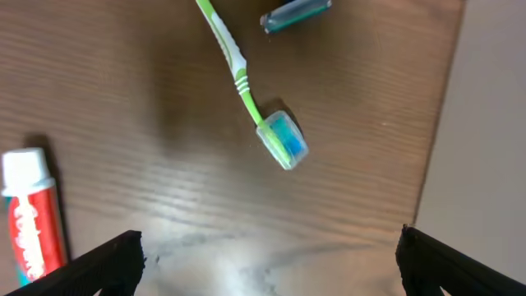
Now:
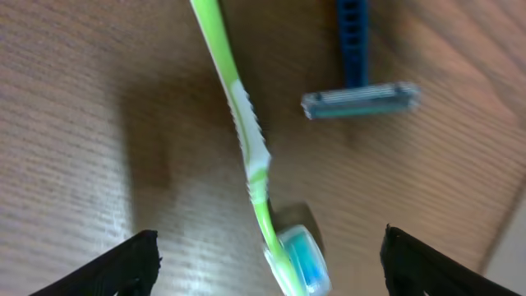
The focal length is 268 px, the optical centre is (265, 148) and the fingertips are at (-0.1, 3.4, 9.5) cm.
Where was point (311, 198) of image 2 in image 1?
[283, 94]
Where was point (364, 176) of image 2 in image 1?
[317, 71]
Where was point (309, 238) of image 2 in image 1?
[288, 120]
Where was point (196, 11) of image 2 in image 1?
out of view
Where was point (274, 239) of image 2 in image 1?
[262, 121]
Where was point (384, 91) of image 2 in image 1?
out of view
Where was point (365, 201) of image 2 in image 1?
[323, 91]
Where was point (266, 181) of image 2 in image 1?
[247, 79]
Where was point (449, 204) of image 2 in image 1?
[390, 85]
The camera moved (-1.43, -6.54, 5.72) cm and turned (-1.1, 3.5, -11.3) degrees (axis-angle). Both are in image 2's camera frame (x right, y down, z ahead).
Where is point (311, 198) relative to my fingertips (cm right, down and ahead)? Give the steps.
Match in image 1: (283, 94)
Lens distortion: small
Corrected for the turn = (283, 94) rotated by (1.1, -3.5, 11.3) degrees = (277, 92)
Disparity in y = 92 - 198 = -106 px
Pixels from centre = 92 - 148 = -56 px
Depth = (focal length * move down - pixels from centre * move ahead) / disparity = (268 * (-6.54) - (-56) * 5.72) / (-106) = (-1752.72 - (-320.32)) / (-106) = -1432.4 / (-106) = 13.5 cm
Right of the camera = (x - centre x) * depth / focal length = (311 - 265) * 13.5 / 268 = 2.3 cm
Down from the camera = (y - centre y) * depth / focal length = (198 - 148) * 13.5 / 268 = 2.5 cm
From the fingertips = (right, down, depth) - fingertips = (2.3, 2.5, 13.5) - (-0.1, 3.4, 9.5) = (2.4, -0.9, 4.0) cm
Between the fingers? no
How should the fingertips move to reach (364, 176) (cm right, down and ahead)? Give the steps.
Match in image 1: (317, 71)
Lens distortion: small
Corrected for the turn = (317, 71) rotated by (1.1, -3.5, 11.3) degrees = (315, 76)
Disparity in y = 76 - 176 = -100 px
Pixels from centre = 76 - 148 = -72 px
Depth = (focal length * move down - pixels from centre * move ahead) / disparity = (268 * (-6.54) - (-72) * 5.72) / (-100) = (-1752.72 - (-411.84)) / (-100) = -1340.88 / (-100) = 13.4 cm
Right of the camera = (x - centre x) * depth / focal length = (364 - 265) * 13.4 / 268 = 5.0 cm
Down from the camera = (y - centre y) * depth / focal length = (176 - 148) * 13.4 / 268 = 1.4 cm
From the fingertips = (right, down, depth) - fingertips = (5.0, 1.4, 13.4) - (-0.1, 3.4, 9.5) = (5.1, -2.0, 3.9) cm
Between the fingers? no
